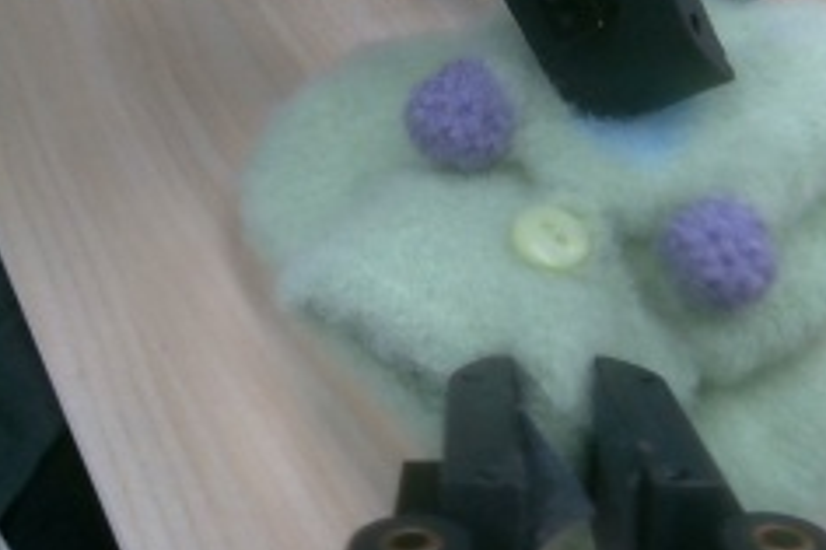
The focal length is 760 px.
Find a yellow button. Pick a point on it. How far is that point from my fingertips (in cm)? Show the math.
Where the fingertips would meet: at (537, 426), depth ≈ 11.2 cm
Yellow button: at (547, 232), depth ≈ 10.0 cm
Forward = object depth - fingertip depth = 10.0 - 11.2 = -1.2 cm
Right of the fingertips ≈ 0.0 cm
Down from the fingertips ≈ -2.6 cm
Total distance = √(forward² + right² + down²) = √((-1.2)² + 0.0² + (-2.6)²) = 2.9 cm
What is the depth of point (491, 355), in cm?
9.7
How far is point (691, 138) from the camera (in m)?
0.103
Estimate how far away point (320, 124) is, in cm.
11.9
